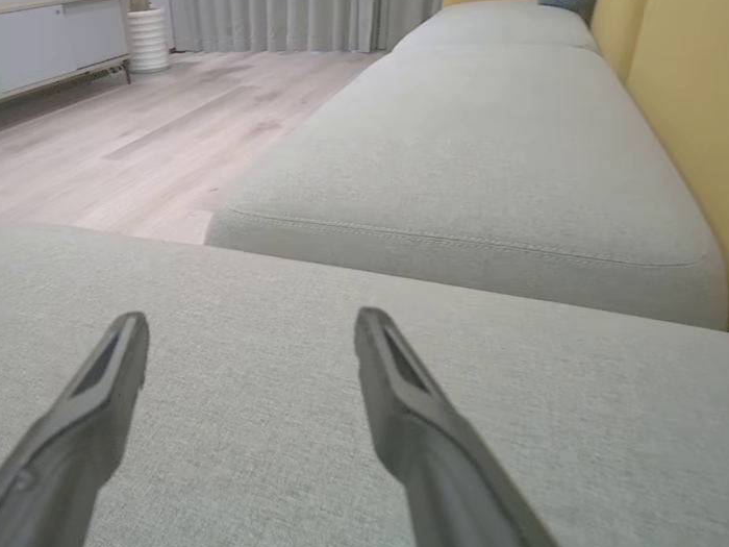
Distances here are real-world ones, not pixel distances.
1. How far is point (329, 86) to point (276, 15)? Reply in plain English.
The actual distance between point (329, 86) and point (276, 15) is close to 1365mm.
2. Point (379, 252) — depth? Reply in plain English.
From where the picture was taken, point (379, 252) is about 576mm away.
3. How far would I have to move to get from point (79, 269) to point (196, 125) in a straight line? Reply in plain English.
Point (79, 269) and point (196, 125) are 1883mm apart.
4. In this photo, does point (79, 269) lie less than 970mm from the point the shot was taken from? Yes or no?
yes
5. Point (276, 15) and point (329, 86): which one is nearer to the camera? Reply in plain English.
Measured from the camera, the closer of point (276, 15) and point (329, 86) is point (329, 86).
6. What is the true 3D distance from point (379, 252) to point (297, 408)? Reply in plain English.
Taking depth into account, point (379, 252) and point (297, 408) are 320mm apart.
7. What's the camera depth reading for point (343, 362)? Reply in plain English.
Point (343, 362) is at a depth of 314mm.
